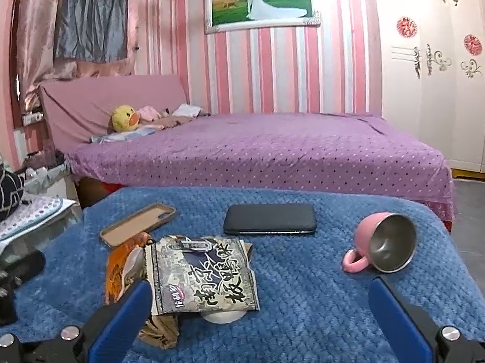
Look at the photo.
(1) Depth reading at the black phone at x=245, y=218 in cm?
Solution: about 44.7 cm
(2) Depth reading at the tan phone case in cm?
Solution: about 48.3 cm
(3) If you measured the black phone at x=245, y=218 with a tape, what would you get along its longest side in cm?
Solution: about 15.1 cm
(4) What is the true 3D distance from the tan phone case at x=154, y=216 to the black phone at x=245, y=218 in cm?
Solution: about 18.2 cm
